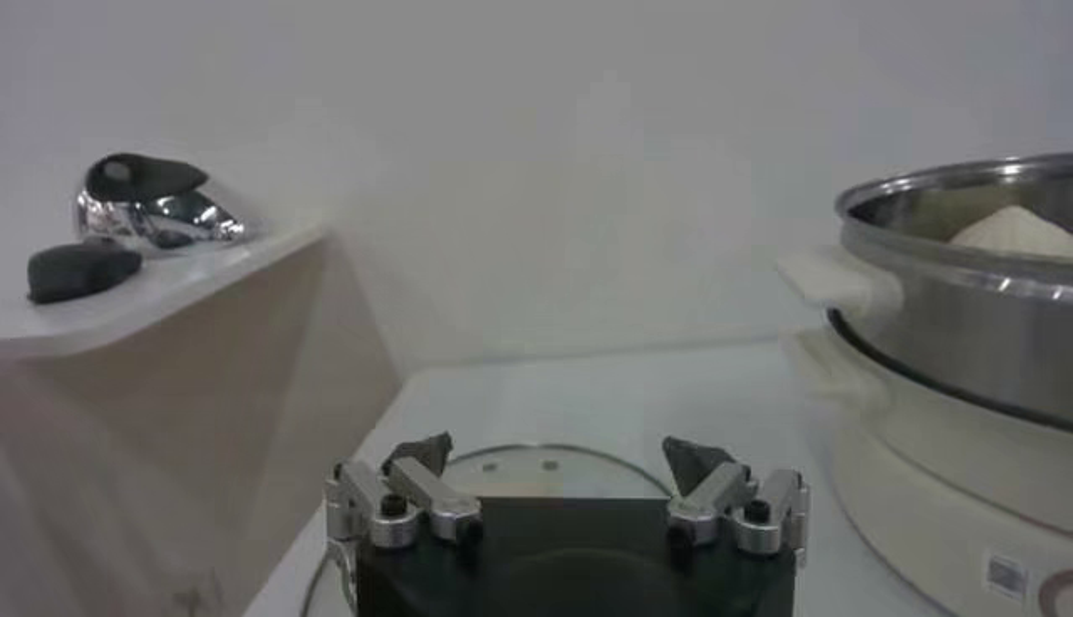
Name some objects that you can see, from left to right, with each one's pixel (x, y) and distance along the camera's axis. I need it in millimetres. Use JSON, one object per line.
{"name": "shiny silver black object", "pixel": [146, 205], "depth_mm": 590}
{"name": "white wall shelf", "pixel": [163, 287], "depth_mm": 465}
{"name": "shiny silver black object", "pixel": [993, 329], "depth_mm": 239}

